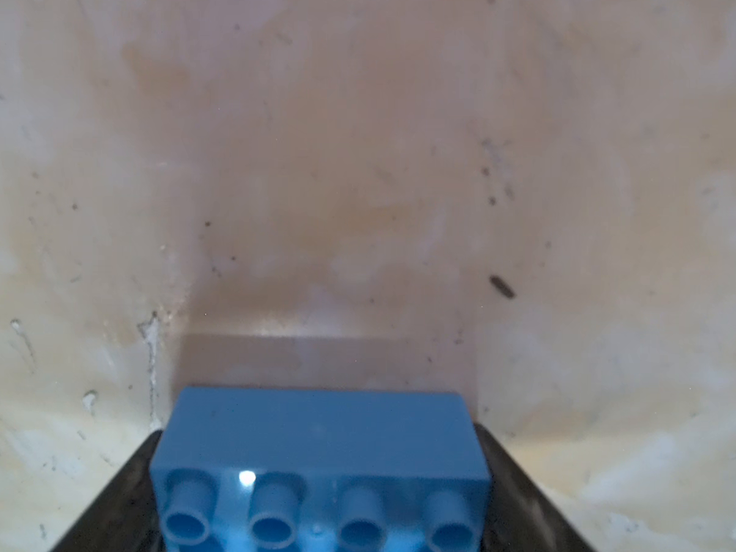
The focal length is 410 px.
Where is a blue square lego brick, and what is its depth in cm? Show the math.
Pixel: (312, 486)
Endpoints: (155, 490), (486, 498)
Span in the image = √((486 - 155)² + (498 - 490)²) = 331 px
Physical span ≈ 6.2 cm
Depth = focal length × physical span / span in the image = 410 × 6.2 / 331 = 7.7 cm
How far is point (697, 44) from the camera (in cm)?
6.5
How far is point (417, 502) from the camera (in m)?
0.08
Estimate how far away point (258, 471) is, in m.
0.08
